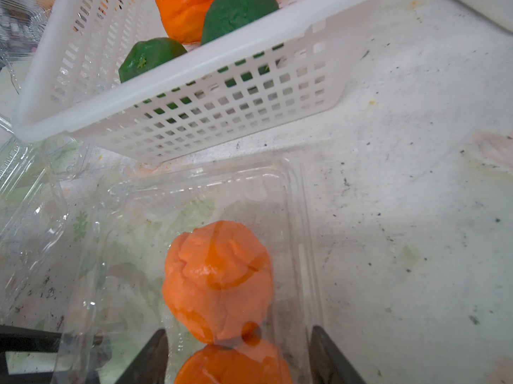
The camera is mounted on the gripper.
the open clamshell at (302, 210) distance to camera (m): 0.18
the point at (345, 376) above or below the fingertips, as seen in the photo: below
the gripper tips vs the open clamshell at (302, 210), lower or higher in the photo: lower
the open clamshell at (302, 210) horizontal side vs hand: right
